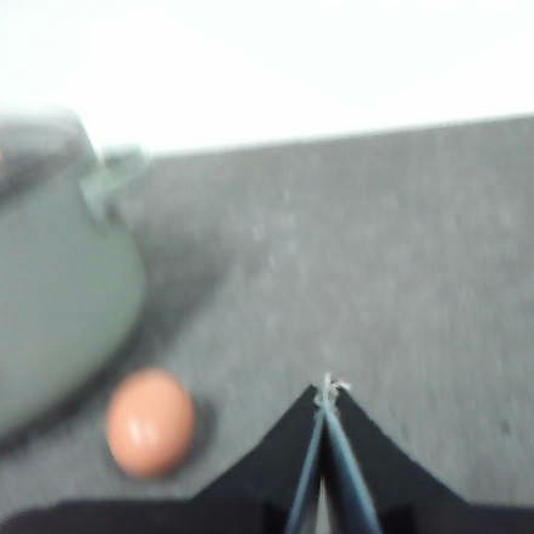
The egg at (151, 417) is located 7.1 in from the end effector's fingertips.
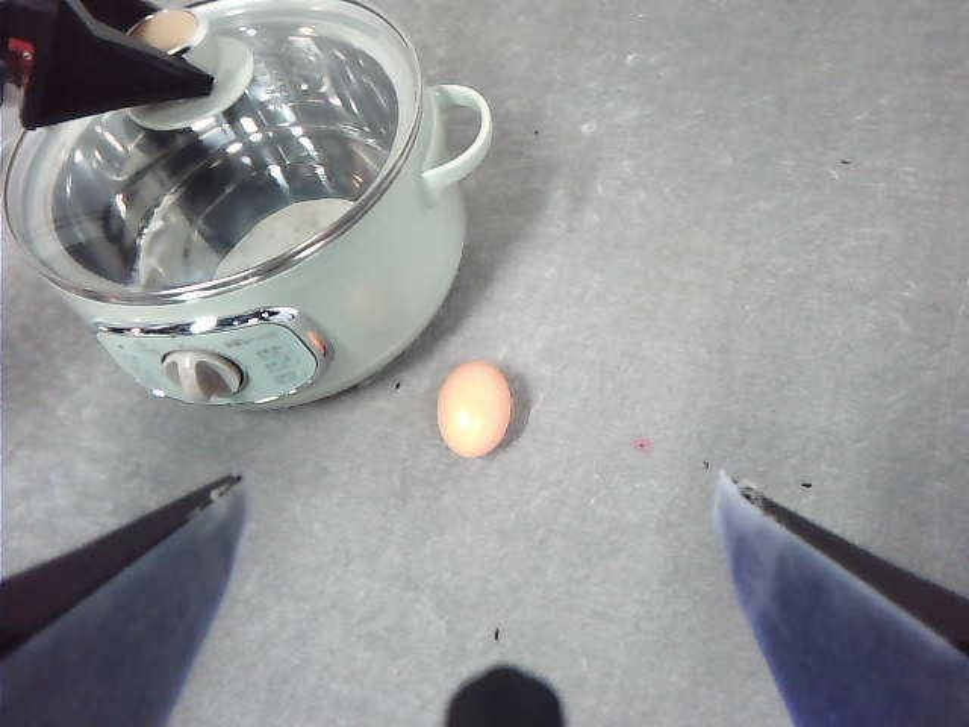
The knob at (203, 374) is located 10.6 in from the end effector's fingertips.
